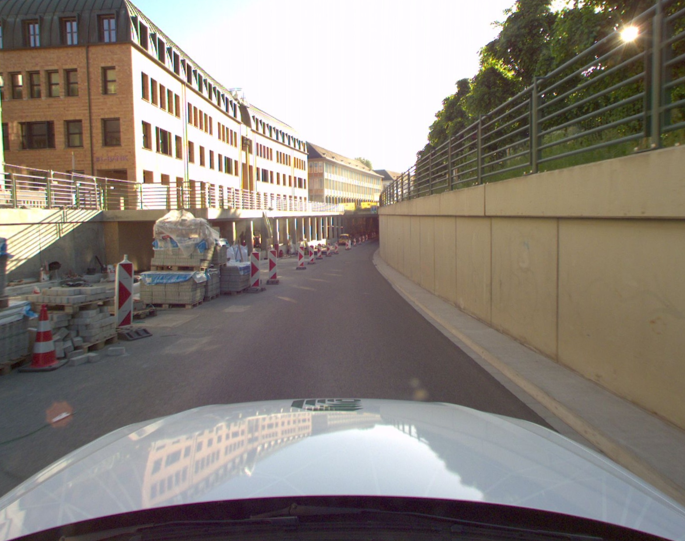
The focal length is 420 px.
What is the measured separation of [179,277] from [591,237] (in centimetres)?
800

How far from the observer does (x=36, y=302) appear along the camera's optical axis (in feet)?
17.8

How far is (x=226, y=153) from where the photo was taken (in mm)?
51248

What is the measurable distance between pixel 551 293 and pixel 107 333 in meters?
6.05

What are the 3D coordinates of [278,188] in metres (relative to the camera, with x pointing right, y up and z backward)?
(-11.51, 14.20, -72.86)

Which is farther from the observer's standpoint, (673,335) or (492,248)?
(492,248)

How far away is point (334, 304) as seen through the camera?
401 inches

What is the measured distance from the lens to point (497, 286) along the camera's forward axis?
6.66 metres

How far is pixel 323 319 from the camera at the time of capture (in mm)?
8260

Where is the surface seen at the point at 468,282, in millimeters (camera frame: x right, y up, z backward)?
(2288, -203, -8015)

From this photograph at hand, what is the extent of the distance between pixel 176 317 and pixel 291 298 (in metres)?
3.43

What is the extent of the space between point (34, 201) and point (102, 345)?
1248cm

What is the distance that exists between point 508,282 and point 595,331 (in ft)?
6.62

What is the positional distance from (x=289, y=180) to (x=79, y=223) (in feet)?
204

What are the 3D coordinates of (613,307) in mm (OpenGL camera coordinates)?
(2391, -312, -3954)

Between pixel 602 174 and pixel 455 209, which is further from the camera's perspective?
pixel 455 209

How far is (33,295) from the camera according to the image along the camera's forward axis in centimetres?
574

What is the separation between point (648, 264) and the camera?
3.49 m

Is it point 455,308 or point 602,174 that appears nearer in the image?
point 602,174

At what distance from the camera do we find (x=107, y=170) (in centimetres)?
3127

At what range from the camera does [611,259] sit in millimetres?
3940

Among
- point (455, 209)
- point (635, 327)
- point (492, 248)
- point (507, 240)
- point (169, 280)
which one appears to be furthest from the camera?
point (169, 280)

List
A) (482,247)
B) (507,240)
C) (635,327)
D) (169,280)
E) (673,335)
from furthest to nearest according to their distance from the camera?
(169,280) > (482,247) > (507,240) > (635,327) > (673,335)
